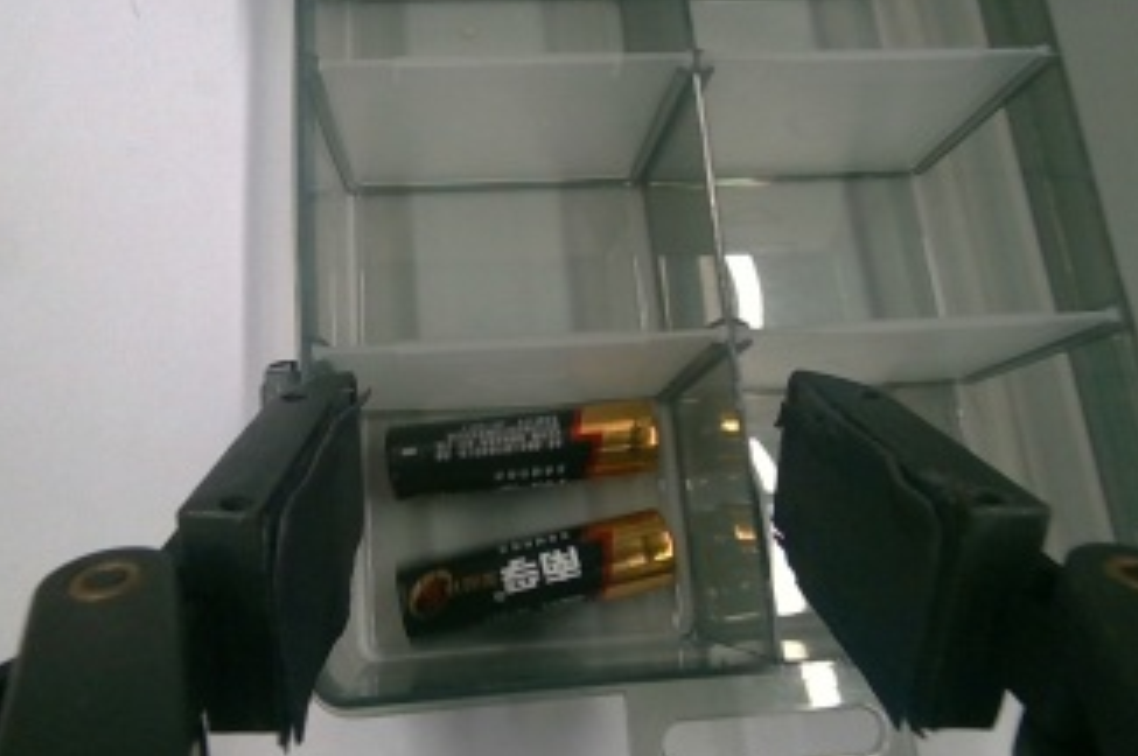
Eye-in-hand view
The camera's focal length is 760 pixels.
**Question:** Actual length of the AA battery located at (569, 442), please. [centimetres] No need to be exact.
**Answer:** 5 cm

